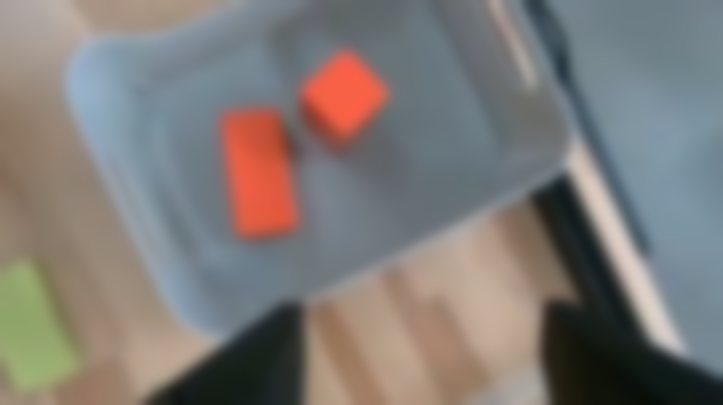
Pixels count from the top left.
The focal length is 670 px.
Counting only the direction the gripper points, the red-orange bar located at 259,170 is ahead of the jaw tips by 8.8 inches.
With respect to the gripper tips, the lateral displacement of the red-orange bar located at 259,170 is 2.6 inches left.
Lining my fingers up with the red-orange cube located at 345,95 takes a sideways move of 0.9 inches left.
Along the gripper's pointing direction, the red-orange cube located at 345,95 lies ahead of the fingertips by 8.4 inches.
